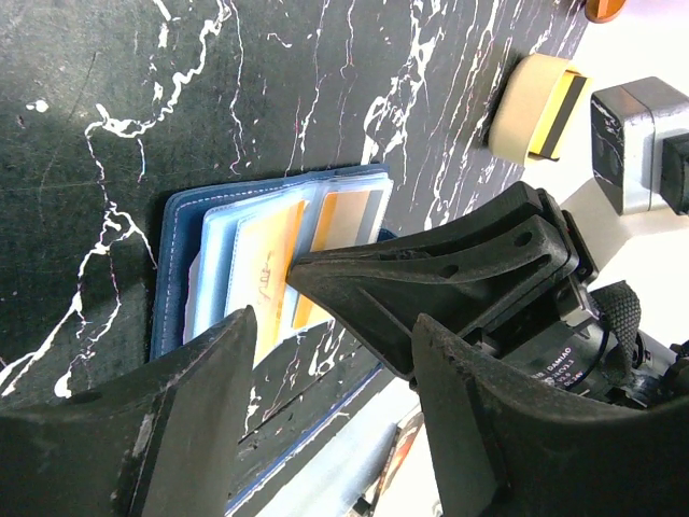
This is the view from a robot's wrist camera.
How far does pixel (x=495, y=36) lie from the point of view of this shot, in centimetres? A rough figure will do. about 32 cm
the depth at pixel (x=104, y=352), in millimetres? about 150 mm
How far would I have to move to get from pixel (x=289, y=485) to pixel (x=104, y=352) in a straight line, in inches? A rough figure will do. about 12 in
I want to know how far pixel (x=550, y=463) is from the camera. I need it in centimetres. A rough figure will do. about 5 cm
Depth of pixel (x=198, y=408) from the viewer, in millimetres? about 89 mm
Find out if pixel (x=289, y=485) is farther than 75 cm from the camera no
